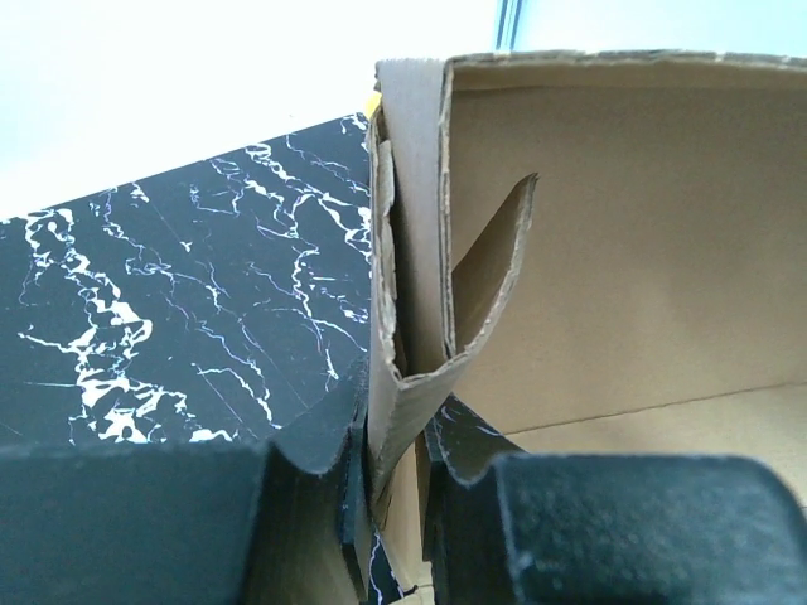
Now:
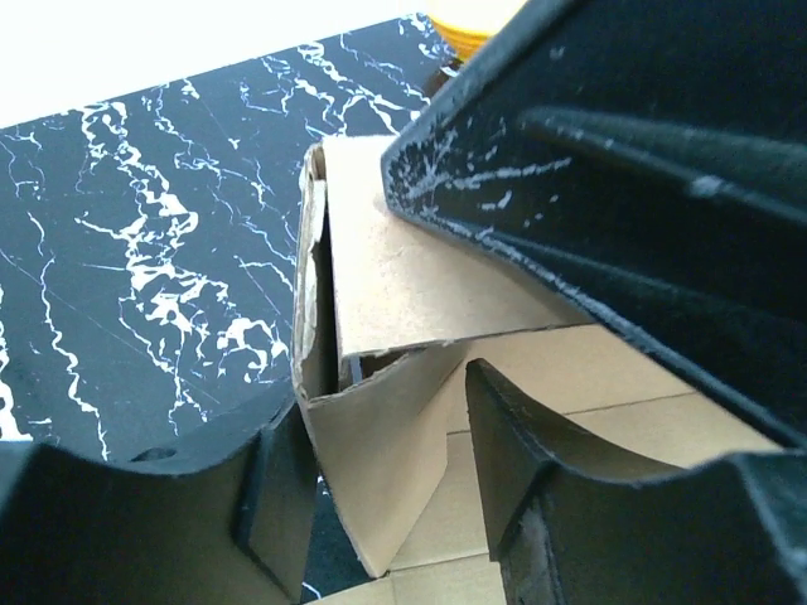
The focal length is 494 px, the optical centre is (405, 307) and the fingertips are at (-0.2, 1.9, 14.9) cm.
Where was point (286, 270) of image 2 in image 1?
[246, 375]
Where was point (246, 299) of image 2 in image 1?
[206, 408]
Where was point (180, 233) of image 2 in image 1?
[134, 343]
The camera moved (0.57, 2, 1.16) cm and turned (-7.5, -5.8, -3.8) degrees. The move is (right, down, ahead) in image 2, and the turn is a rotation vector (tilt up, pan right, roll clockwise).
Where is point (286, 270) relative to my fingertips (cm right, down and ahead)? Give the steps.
Match in image 1: (246, 375)
Lens distortion: small
Without the rotation = (246, 375) rotated by (7.5, 5.8, 3.8) degrees = (299, 300)
Parallax in y = 300 - 270 = 30 px
Pixels from centre = 300 - 307 = -7 px
Depth = (focal length * move down - pixels from centre * move ahead) / parallax = (494 * 2 - (-7) * 1.16) / 30 = (988 - (-8.12)) / 30 = 996.12 / 30 = 33.2 cm
Right of the camera = (x - centre x) * depth / focal length = (286 - 405) * 33.2 / 494 = -8.0 cm
Down from the camera = (y - centre y) * depth / focal length = (270 - 307) * 33.2 / 494 = -2.5 cm
Offset = (right, down, depth) - fingertips = (-8.0, -2.5, 33.2) - (-0.2, 1.9, 14.9) = (-7.8, -4.4, 18.3) cm
Would the fingertips close on that exact spot? no
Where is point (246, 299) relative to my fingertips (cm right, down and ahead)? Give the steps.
Match in image 1: (206, 408)
Lens distortion: small
Without the rotation = (206, 408) rotated by (7.5, 5.8, 3.8) degrees = (261, 329)
Parallax in y = 329 - 299 = 30 px
Pixels from centre = 329 - 307 = 22 px
Depth = (focal length * move down - pixels from centre * move ahead) / parallax = (494 * 2 - 22 * 1.16) / 30 = (988 - 25.52) / 30 = 962.48 / 30 = 32.1 cm
Right of the camera = (x - centre x) * depth / focal length = (246 - 405) * 32.1 / 494 = -10.3 cm
Down from the camera = (y - centre y) * depth / focal length = (299 - 307) * 32.1 / 494 = -0.5 cm
Offset = (right, down, depth) - fingertips = (-10.3, -0.5, 32.1) - (-0.2, 1.9, 14.9) = (-10.1, -2.4, 17.2) cm
Would the fingertips close on that exact spot? no
